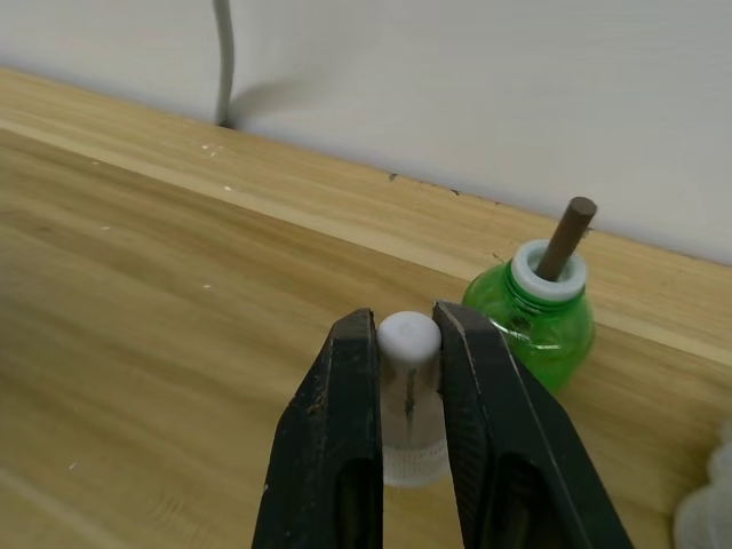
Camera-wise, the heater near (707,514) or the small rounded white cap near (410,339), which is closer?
The small rounded white cap

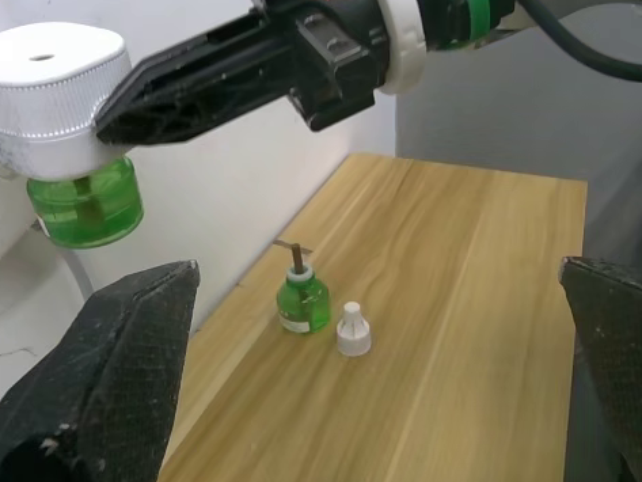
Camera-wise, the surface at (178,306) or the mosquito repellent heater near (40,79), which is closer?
The surface at (178,306)

